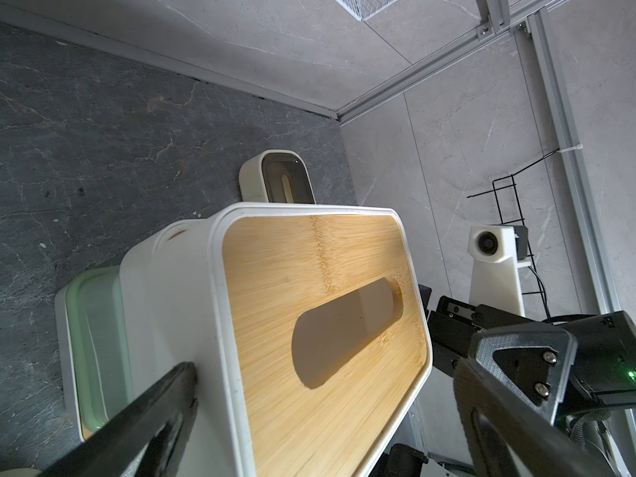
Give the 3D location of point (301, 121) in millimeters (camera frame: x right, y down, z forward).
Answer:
(-39, -265, 635)

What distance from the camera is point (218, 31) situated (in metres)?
0.41

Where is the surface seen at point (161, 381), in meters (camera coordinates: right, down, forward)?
(-0.048, 0.041, 0.086)

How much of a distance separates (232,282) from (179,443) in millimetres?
49

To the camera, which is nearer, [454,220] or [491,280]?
[491,280]

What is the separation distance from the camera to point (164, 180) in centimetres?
38.4

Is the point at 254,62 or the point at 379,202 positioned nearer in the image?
the point at 254,62

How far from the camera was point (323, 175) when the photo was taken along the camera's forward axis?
0.67 m

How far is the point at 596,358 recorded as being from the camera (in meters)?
0.22

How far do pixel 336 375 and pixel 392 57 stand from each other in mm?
662

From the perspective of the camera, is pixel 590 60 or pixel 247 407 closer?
pixel 247 407

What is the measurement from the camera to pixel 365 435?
13.8 centimetres

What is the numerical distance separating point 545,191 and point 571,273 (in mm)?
169

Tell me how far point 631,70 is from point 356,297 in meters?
0.68

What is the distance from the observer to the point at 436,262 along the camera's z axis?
0.72m

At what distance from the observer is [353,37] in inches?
19.44

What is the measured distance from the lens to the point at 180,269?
0.10m

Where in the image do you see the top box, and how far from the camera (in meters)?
(277, 289), 0.114 meters
